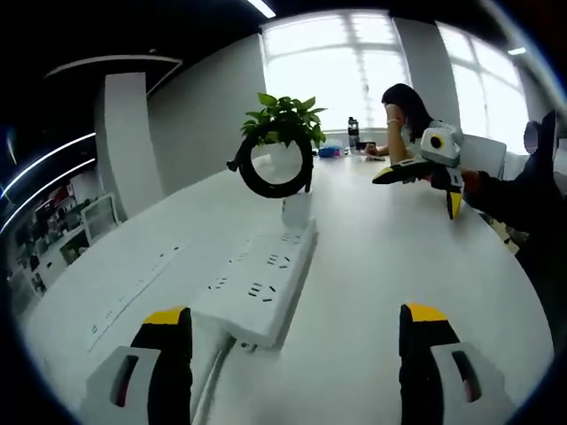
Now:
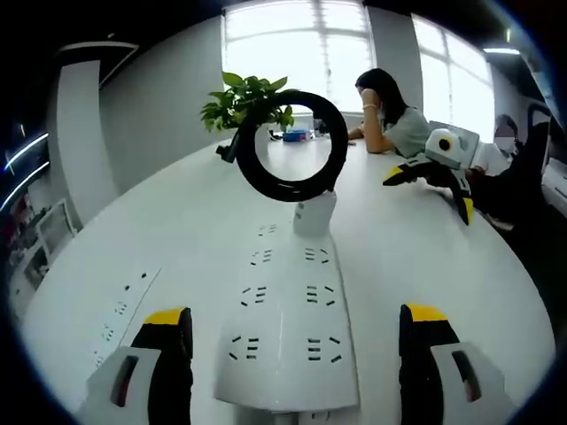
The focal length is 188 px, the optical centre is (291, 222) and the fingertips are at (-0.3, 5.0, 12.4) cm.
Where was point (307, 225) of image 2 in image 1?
[289, 217]
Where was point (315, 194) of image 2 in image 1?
[292, 193]
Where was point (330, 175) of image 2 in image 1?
[304, 178]
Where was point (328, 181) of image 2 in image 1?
[303, 183]
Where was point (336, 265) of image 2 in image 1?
[308, 250]
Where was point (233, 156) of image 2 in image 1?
[236, 166]
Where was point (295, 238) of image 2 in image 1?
[281, 227]
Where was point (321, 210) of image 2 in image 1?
[301, 205]
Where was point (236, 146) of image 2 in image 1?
[239, 158]
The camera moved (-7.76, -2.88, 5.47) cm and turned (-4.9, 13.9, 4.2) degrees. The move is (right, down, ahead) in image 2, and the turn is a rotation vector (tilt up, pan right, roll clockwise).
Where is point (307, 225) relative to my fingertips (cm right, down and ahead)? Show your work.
Match in image 1: (289, 217)
Lens distortion: small
With the camera's turn undone = (289, 217) rotated by (4.9, -13.9, -4.2) degrees = (241, 202)
Parallax in x = 241 - 307 = -66 px
Pixels from centre = 241 - 291 = -50 px
Depth = (focal length · move right - pixels from centre · move ahead) / parallax = (188 · (-7.76) - (-50) · 5.47) / (-66) = (-1458.88 - (-273.5)) / (-66) = -1185.38 / (-66) = 18.0 cm
Right of the camera = (x - centre x) · depth / focal length = (307 - 291) · 18.0 / 188 = 1.5 cm
Down from the camera = (y - centre y) · depth / focal length = (225 - 222) · 18.0 / 188 = 0.3 cm
From the fingertips = (right, down, depth) - fingertips = (1.5, 0.3, 18.0) - (-0.3, 5.0, 12.4) = (1.8, -4.7, 5.6) cm
Between the fingers? no
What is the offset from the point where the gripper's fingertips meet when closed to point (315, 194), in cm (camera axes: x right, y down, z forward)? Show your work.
Match in image 1: (292, 193)
Lens distortion: small
With the camera's turn undone = (292, 193) rotated by (4.9, -13.9, -4.2) degrees = (242, 177)
Parallax in x = 242 - 315 = -73 px
Pixels from centre = 242 - 291 = -49 px
Depth = (focal length · move right - pixels from centre · move ahead) / parallax = (188 · (-7.76) - (-49) · 5.47) / (-73) = (-1458.88 - (-268.03)) / (-73) = -1190.85 / (-73) = 16.3 cm
Right of the camera = (x - centre x) · depth / focal length = (315 - 291) · 16.3 / 188 = 2.1 cm
Down from the camera = (y - centre y) · depth / focal length = (194 - 222) · 16.3 / 188 = -2.4 cm
From the fingertips = (right, down, depth) - fingertips = (2.1, -2.4, 16.3) - (-0.3, 5.0, 12.4) = (2.4, -7.4, 3.9) cm
Between the fingers? no
